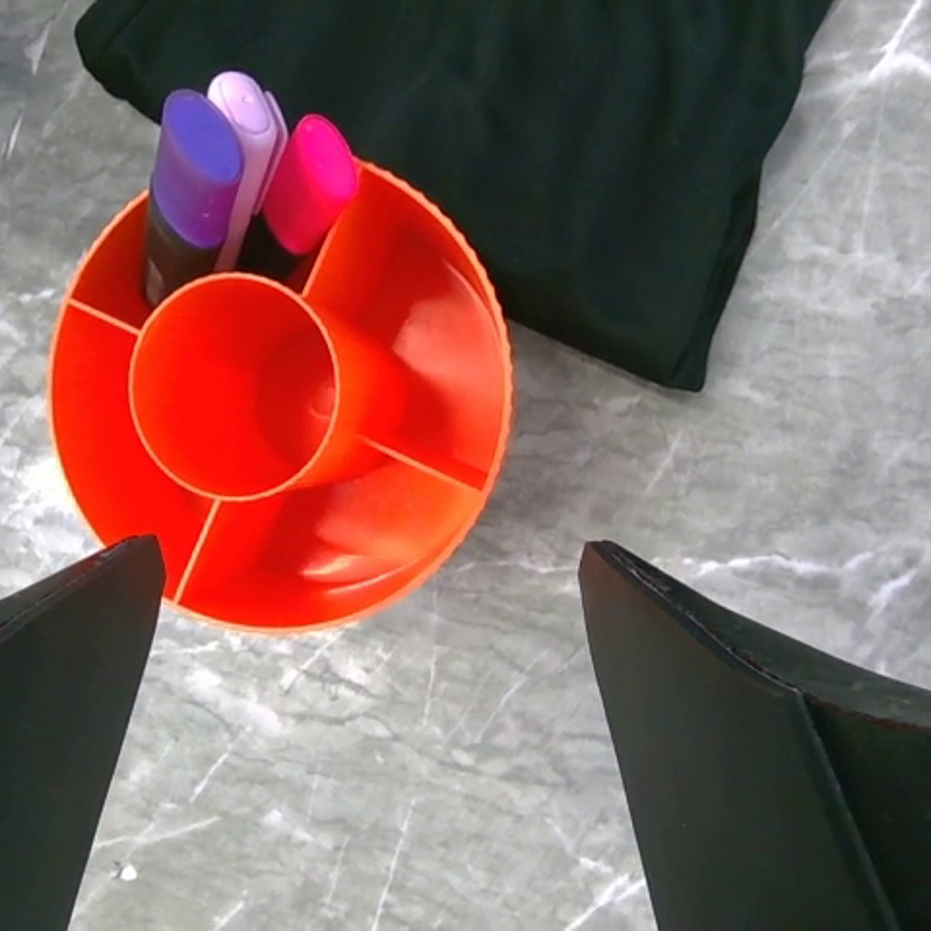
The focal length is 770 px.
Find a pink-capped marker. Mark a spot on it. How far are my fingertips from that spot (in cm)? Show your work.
Where the fingertips would meet: pixel (364, 556), depth ~ 14.9 cm
Pink-capped marker: pixel (315, 183), depth ~ 20.8 cm
Forward = object depth - fingertip depth = 20.8 - 14.9 = 5.9 cm
Right of the fingertips ~ -1.6 cm
Down from the fingertips ~ -9.4 cm
Total distance = sqrt(forward**2 + right**2 + down**2) = sqrt(5.9**2 + (-1.6)**2 + (-9.4)**2) = 11.2 cm
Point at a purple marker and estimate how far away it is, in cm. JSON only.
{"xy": [198, 163], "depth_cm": 18.0}
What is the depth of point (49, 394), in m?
0.245
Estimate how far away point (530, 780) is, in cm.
31.6
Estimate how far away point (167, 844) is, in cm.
35.0
